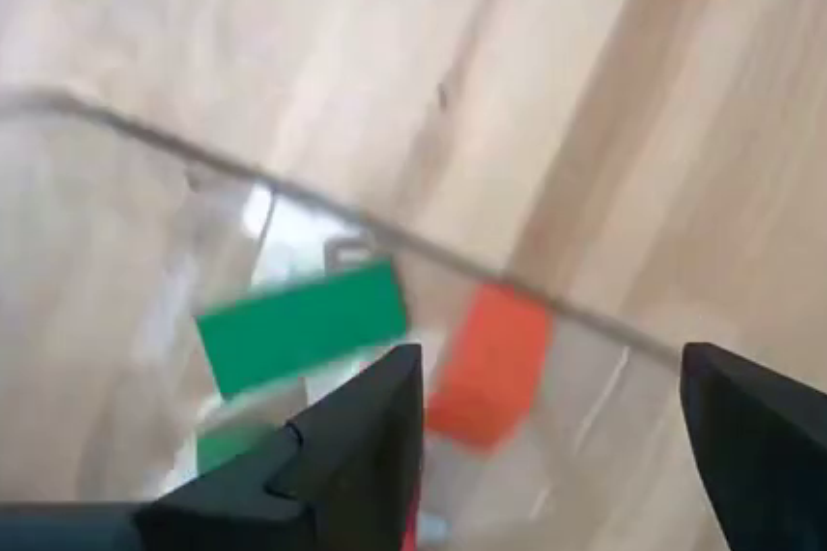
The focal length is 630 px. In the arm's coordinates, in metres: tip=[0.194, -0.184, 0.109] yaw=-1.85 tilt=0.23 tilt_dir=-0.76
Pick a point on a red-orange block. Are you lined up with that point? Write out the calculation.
Red-orange block: at (493, 362)
Where the gripper would land: (480, 269)
Gap right in the picture ≈ 0.001 m
Gap up in the picture ≈ -0.027 m
Picture right, in the arm's axes = (cos(yaw), sin(yaw)) = (cos(-1.85), sin(-1.85)) = (-0.276, -0.961)
Picture up, in the arm's axes = (-sin(yaw), cos(yaw)) = (0.961, -0.276)
Move = gap right · picture right + gap up · picture up = 0.001 · (-0.276, -0.961) + (-0.027) · (0.961, -0.276) = (-0.026, 0.006) m
Goal = tip + move = (0.194, -0.184) + (-0.026, 0.006) = (0.168, -0.178) m
Length of the move = √((-0.026)² + 0.006²) = 0.027 m
Lined up (within 0.02 m)? 0.027 ≥ 0.02, so no
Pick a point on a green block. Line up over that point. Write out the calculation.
Green block: at (304, 323)
Where the gripper would land: (480, 269)
Gap right in the picture ≈ -0.061 m
Gap up in the picture ≈ -0.014 m
Picture right, in the arm's axes = (cos(yaw), sin(yaw)) = (cos(-1.85), sin(-1.85)) = (-0.276, -0.961)
Picture up, in the arm's axes = (-sin(yaw), cos(yaw)) = (0.961, -0.276)
Move = gap right · picture right + gap up · picture up = -0.061 · (-0.276, -0.961) + (-0.014) · (0.961, -0.276) = (0.003, 0.062) m
Goal = tip + move = (0.194, -0.184) + (0.003, 0.062) = (0.197, -0.122) m
Length of the move = √(0.003² + 0.062²) = 0.062 m
Lined up already (within 0.02 m)? 0.062 ≥ 0.02, so no
